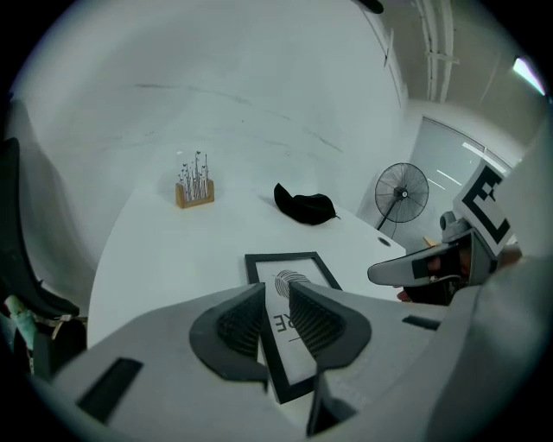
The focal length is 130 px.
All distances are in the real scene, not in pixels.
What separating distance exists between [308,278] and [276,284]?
0.203ft

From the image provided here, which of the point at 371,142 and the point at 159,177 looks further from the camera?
the point at 371,142

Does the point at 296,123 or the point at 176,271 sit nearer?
the point at 176,271

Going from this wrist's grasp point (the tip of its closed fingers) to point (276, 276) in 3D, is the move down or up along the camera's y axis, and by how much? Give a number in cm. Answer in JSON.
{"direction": "down", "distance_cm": 4.2}

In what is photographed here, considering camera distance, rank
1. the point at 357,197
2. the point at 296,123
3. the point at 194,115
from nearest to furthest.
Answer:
the point at 194,115
the point at 296,123
the point at 357,197

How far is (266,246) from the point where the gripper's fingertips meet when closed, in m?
0.175

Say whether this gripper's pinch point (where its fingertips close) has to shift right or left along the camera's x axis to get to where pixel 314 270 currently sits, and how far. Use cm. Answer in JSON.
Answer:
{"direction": "right", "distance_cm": 6.4}

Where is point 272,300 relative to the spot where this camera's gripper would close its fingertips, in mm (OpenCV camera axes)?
(-14, 63, 58)

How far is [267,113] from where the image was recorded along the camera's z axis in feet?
1.309

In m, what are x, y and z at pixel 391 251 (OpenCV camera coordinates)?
(0.465, 0.133, 0.422)

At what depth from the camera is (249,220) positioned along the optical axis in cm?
34.8

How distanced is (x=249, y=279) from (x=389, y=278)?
0.186m

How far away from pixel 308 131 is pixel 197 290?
69.2 cm

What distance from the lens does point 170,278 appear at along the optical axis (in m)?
0.155

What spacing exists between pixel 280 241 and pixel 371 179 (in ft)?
5.754

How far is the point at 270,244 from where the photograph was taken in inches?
11.39

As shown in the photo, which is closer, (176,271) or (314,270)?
(176,271)

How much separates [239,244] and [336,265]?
0.227 meters

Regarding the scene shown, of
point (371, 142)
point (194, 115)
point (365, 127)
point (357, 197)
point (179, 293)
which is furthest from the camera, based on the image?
point (357, 197)

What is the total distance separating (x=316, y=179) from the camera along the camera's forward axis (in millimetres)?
770

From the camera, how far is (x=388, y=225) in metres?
1.685

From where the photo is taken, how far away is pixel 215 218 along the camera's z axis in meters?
0.313

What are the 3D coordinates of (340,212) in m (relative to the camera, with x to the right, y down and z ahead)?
(0.320, -0.031, 0.626)

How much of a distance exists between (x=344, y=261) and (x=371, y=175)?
161.3cm

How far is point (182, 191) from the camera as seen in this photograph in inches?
11.47

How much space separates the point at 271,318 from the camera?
0.482 ft

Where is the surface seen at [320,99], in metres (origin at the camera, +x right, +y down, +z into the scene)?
(0.201, -0.556, 0.467)
